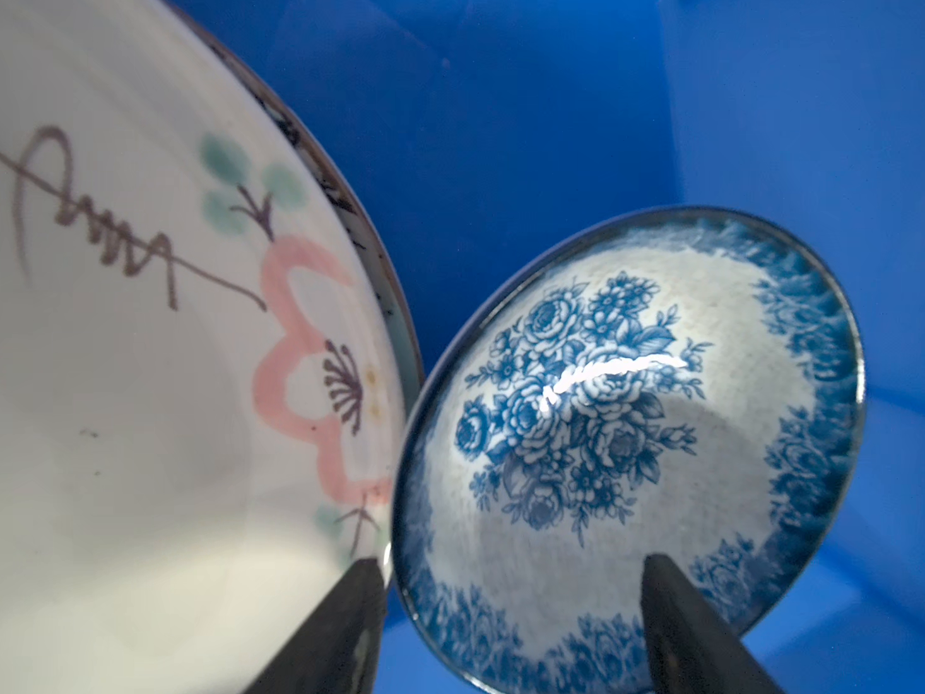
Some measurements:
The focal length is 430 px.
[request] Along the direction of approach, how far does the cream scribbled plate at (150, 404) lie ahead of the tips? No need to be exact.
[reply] Still 0.01 meters.
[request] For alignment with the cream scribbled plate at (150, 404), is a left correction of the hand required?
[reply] yes
